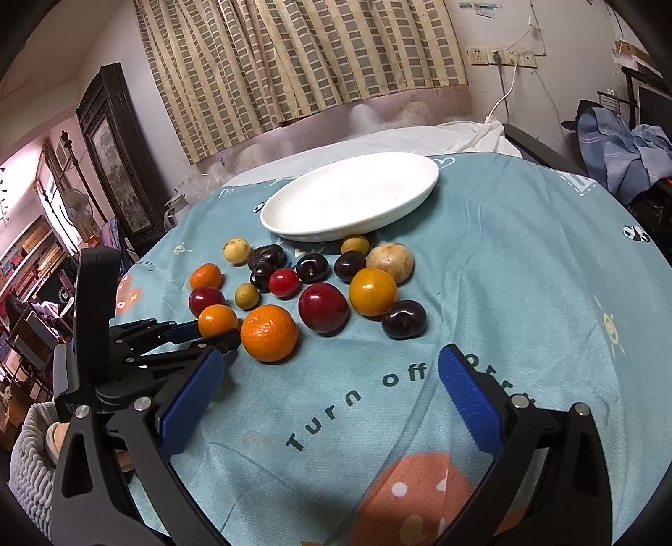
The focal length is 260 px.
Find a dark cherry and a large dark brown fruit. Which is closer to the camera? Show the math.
Dark cherry: pixel (404, 319), depth ~ 16.6 cm
Large dark brown fruit: pixel (313, 266), depth ~ 25.1 cm
Comparison: 16.6 < 25.1
Closer to the camera: dark cherry
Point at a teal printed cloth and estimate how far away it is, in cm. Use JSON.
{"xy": [344, 444], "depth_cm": 12.3}
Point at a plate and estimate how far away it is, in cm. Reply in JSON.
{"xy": [353, 196], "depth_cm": 37.4}
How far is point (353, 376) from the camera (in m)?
0.159
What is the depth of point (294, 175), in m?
0.587
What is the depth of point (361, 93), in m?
0.846
